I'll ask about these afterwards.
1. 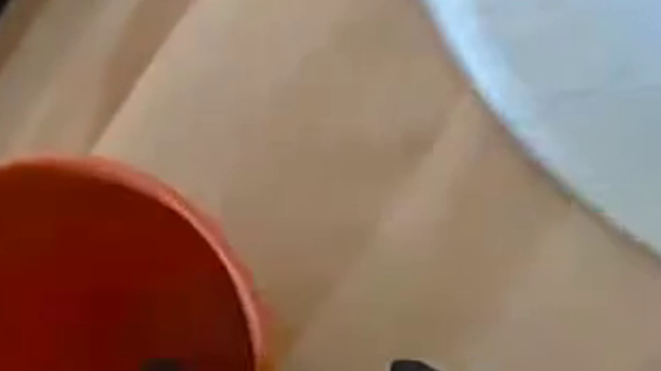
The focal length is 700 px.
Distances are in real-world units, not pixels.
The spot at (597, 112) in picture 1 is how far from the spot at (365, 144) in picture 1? 6.6cm
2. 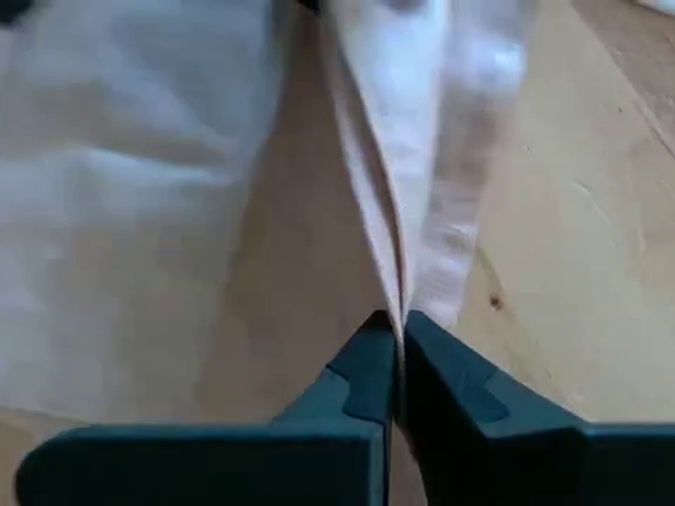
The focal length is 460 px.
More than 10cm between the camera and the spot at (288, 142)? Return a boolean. true
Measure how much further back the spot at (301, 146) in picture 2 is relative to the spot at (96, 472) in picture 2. 14.3cm
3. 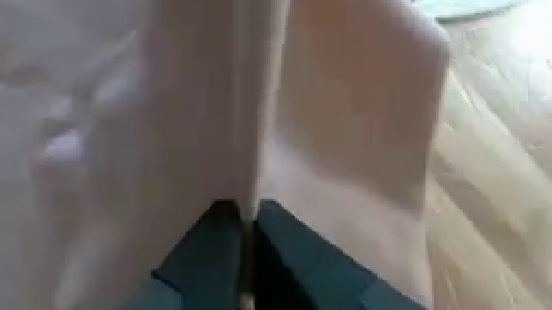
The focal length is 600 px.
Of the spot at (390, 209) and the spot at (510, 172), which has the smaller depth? the spot at (390, 209)
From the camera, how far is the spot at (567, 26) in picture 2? 17.3cm
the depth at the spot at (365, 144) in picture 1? 22.0cm
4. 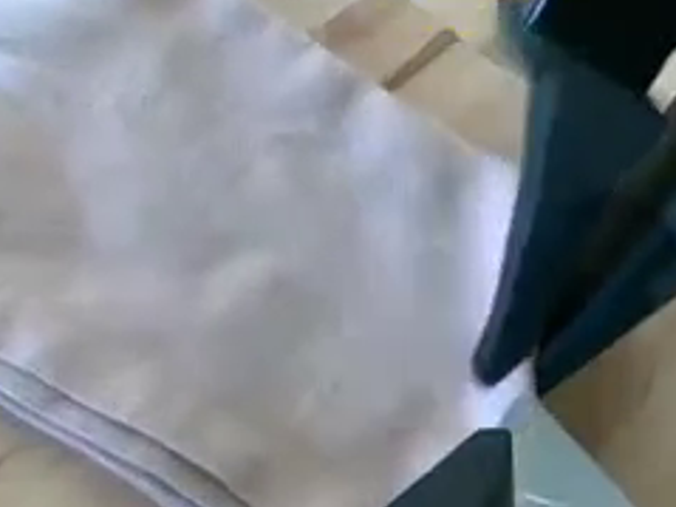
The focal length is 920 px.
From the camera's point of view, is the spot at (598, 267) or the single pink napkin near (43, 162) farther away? the single pink napkin near (43, 162)
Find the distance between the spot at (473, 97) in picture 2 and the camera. 17.0cm
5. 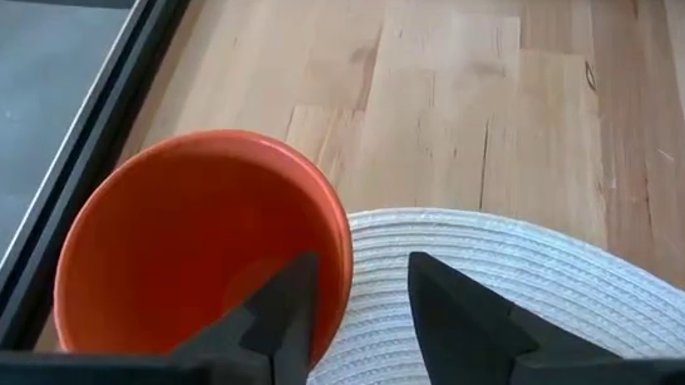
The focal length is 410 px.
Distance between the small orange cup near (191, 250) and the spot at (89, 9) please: 174.6cm
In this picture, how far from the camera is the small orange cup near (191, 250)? 14.1cm
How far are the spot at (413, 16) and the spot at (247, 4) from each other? 11.6cm
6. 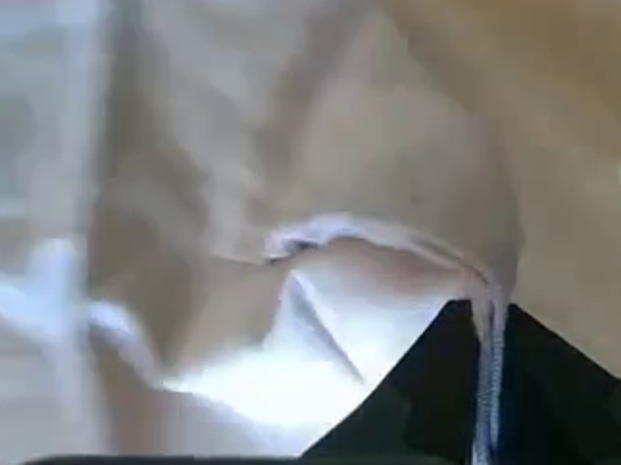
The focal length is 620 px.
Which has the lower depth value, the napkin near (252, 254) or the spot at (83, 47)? the napkin near (252, 254)
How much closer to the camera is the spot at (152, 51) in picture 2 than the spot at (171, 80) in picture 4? 4.7cm
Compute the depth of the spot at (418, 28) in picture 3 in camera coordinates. 20.7cm
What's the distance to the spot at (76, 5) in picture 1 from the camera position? 23.3cm
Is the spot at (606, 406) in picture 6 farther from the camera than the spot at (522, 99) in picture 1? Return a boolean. false
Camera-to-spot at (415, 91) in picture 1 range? 22.2cm
